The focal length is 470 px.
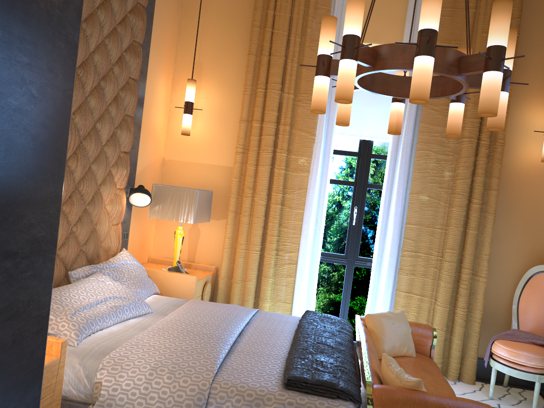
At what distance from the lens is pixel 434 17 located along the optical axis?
2.08m

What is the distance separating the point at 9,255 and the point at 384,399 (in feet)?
6.10

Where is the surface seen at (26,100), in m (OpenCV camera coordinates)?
(-0.44, -0.20, 0.84)

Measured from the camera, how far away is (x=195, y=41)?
4.71 metres

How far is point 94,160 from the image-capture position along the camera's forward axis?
3.35m

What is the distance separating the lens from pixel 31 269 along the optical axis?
0.91 metres

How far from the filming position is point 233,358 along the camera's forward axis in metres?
2.56

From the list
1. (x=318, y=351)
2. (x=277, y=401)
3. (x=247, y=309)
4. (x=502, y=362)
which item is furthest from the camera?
(x=502, y=362)

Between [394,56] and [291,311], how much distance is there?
2.77 metres

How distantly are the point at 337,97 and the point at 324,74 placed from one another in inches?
15.6

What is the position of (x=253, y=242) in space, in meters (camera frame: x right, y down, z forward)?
(-0.17, 0.27, 4.43)

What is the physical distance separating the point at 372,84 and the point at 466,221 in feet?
6.59

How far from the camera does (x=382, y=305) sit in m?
4.33

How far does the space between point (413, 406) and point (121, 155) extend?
277 centimetres

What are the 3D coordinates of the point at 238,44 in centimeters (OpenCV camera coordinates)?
(-33, -167, 464)

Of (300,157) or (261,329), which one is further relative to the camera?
(300,157)

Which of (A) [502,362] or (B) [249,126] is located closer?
(A) [502,362]

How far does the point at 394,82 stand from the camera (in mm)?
2876

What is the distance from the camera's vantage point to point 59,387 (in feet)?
6.89

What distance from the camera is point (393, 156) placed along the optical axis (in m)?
4.36

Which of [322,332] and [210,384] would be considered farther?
[322,332]

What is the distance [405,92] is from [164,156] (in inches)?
106

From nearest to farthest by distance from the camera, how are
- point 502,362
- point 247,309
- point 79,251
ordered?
1. point 79,251
2. point 247,309
3. point 502,362
